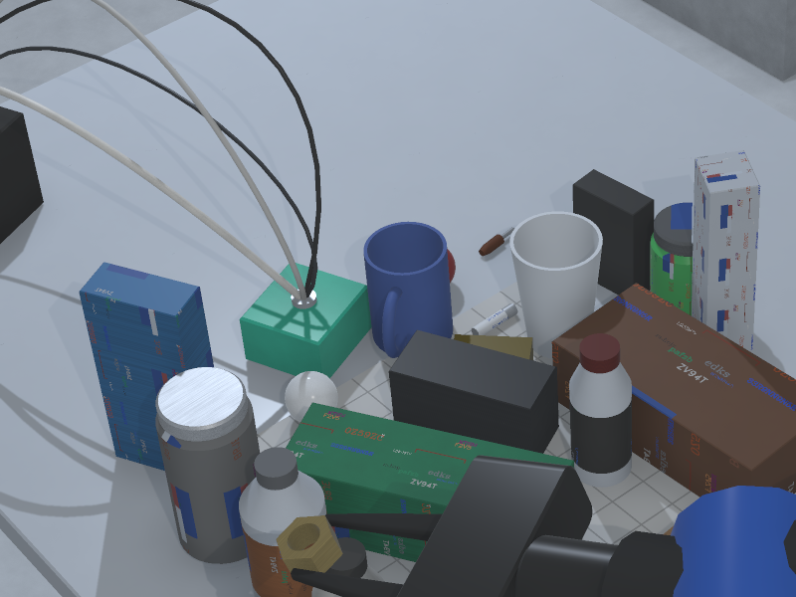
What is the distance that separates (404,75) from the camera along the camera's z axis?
2095 millimetres

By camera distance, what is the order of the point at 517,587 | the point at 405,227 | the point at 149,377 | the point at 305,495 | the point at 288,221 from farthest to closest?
1. the point at 288,221
2. the point at 405,227
3. the point at 149,377
4. the point at 305,495
5. the point at 517,587

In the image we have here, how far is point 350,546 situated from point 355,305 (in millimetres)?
357

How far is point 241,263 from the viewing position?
189.7cm

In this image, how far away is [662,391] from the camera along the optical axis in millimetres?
1642

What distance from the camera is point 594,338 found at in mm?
1603

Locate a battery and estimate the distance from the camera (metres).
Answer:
(495,320), 1.801 metres

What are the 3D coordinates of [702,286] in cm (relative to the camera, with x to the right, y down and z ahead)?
(24.1, -1.0, 169.7)

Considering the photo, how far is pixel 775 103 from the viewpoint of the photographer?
3.052m

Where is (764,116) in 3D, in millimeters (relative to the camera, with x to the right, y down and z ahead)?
(341, -169, 2002)

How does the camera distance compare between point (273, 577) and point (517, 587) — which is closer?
point (517, 587)

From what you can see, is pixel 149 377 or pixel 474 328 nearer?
pixel 149 377

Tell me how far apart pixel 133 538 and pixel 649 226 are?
49.5cm

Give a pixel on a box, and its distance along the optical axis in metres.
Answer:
(693, 396), 1.636 metres

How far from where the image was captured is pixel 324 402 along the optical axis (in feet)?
5.614

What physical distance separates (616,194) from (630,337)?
0.476 ft

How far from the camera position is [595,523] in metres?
1.633

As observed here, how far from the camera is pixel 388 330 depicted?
172.3cm

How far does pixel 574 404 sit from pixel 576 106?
492 mm
